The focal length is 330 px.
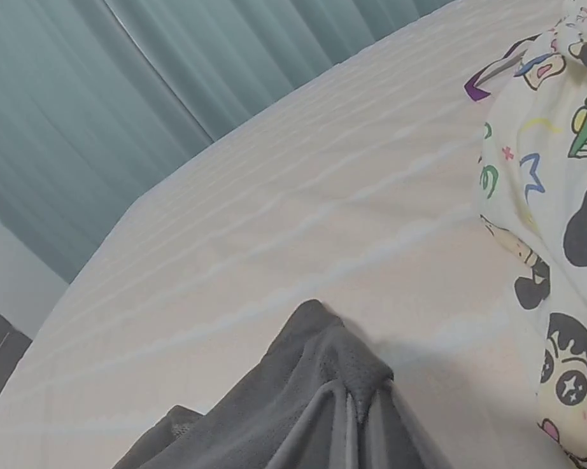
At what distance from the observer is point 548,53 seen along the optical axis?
0.128 metres

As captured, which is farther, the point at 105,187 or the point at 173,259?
the point at 105,187

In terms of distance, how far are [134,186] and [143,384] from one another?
1641 millimetres

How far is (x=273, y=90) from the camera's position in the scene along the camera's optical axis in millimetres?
1307

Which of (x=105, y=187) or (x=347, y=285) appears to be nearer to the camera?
(x=347, y=285)

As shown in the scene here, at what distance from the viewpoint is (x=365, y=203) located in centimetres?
25.8

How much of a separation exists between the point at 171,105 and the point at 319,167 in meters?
1.285

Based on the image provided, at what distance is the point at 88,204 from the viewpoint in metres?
1.815

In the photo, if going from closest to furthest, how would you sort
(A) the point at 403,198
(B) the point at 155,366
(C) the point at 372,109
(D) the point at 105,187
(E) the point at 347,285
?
1. (E) the point at 347,285
2. (A) the point at 403,198
3. (B) the point at 155,366
4. (C) the point at 372,109
5. (D) the point at 105,187

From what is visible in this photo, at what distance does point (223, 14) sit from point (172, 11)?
8.50 inches

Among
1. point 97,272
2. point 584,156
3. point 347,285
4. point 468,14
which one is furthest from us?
point 97,272

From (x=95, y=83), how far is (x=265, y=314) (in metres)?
1.629

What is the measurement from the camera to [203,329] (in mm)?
275

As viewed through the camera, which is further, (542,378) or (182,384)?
(182,384)

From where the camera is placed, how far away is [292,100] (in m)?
0.840

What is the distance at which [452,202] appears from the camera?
19.4cm

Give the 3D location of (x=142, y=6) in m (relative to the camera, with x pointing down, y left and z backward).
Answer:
(-0.899, 0.644, -1.122)

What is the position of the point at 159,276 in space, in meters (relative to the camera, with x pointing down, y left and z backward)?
(0.058, 0.183, -0.443)

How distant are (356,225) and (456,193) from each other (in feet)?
0.257

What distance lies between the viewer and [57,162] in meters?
1.646

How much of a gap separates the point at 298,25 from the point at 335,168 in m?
1.083

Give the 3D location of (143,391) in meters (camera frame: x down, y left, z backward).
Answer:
(0.134, 0.131, -0.264)

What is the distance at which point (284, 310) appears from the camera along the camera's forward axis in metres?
0.225
